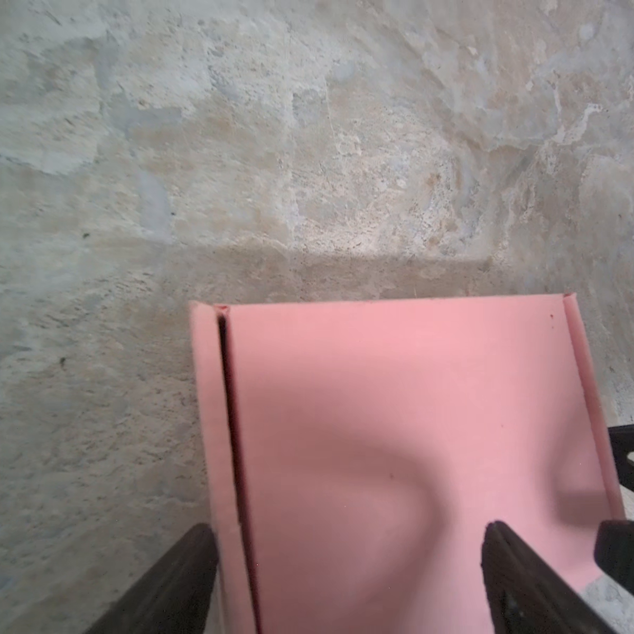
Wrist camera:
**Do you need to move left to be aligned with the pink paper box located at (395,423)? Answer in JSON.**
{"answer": false}

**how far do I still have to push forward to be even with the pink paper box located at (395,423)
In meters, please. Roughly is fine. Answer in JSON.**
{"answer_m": 0.02}

